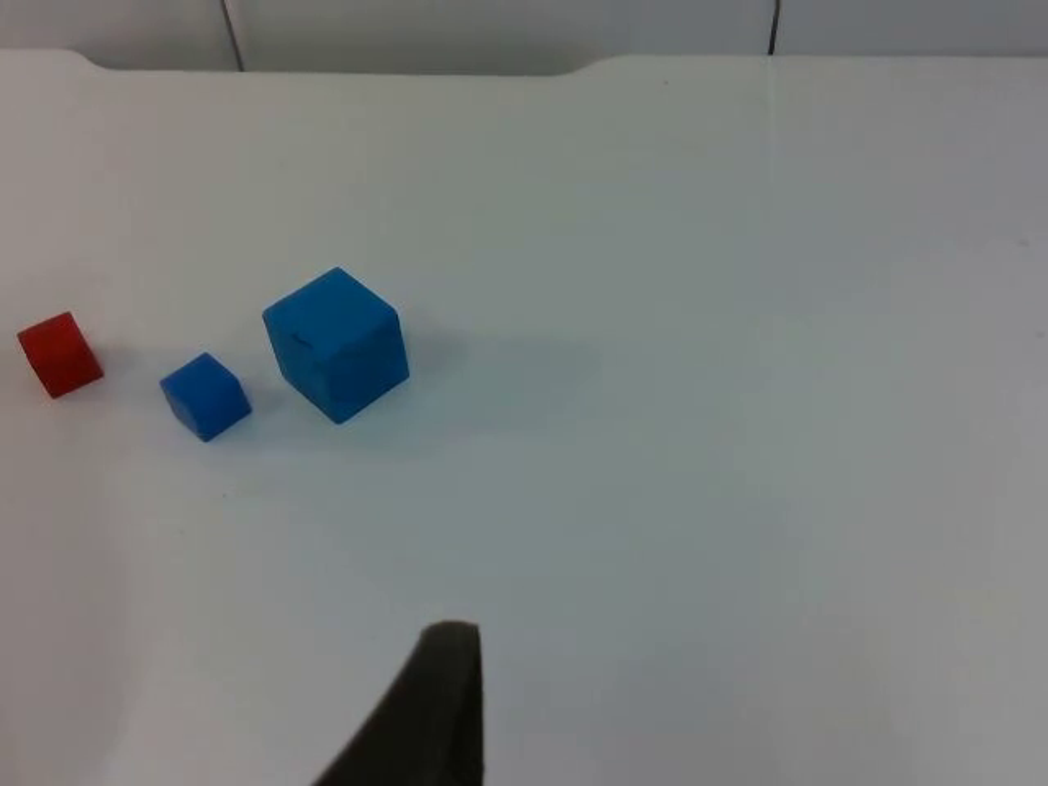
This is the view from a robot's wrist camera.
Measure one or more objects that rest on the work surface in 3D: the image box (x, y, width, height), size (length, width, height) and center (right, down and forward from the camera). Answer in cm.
small blue cube: [264, 269, 145, 153], [5.1, 5.1, 4.9], [-9.5, -2.1, 51.2] cm
small blue cube: [160, 352, 91, 90], [3.1, 2.7, 2.8], [-16.1, 0.4, 50.8] cm

